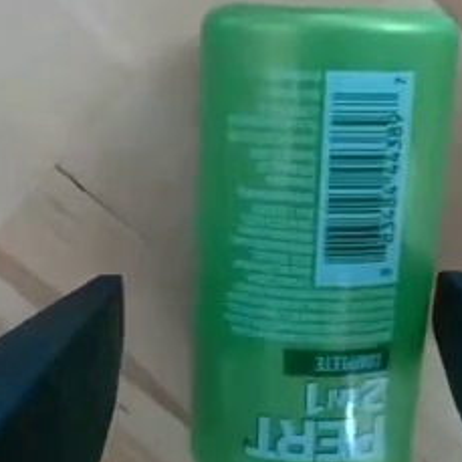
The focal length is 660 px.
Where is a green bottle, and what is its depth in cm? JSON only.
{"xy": [325, 79], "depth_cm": 8.5}
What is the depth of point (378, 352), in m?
0.093
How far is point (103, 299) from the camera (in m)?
0.092
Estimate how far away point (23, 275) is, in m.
0.124
